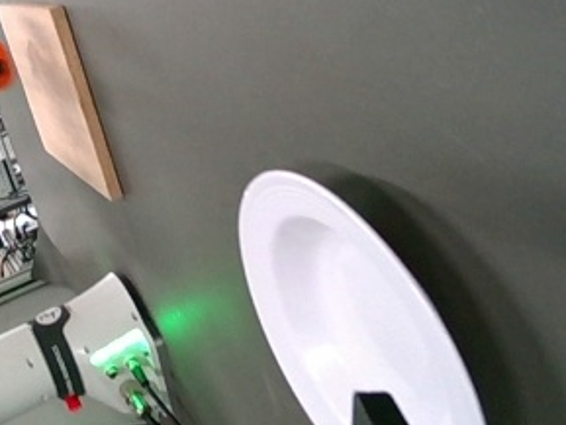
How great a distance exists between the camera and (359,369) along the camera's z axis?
500 millimetres

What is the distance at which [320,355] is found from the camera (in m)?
0.524

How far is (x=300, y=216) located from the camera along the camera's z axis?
0.449m

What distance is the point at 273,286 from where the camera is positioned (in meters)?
0.521

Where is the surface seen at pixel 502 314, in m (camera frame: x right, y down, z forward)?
(0.099, 0.046, 0.374)

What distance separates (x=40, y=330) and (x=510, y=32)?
85.7 centimetres

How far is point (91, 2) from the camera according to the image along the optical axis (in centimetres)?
70.8

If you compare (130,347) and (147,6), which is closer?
(147,6)

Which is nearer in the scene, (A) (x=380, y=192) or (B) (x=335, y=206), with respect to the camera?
(B) (x=335, y=206)

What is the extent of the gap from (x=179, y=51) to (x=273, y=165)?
5.08 inches

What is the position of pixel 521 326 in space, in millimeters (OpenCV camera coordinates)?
(105, 50, 365)

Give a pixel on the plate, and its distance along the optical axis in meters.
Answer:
(367,345), 0.486 meters

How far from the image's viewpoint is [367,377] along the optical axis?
1.628 feet

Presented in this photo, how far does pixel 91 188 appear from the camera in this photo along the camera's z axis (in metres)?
1.033

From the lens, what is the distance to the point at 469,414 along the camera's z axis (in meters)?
0.368

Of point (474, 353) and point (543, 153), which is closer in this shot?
point (543, 153)

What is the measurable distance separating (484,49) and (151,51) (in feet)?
1.213

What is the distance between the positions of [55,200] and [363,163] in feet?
3.372
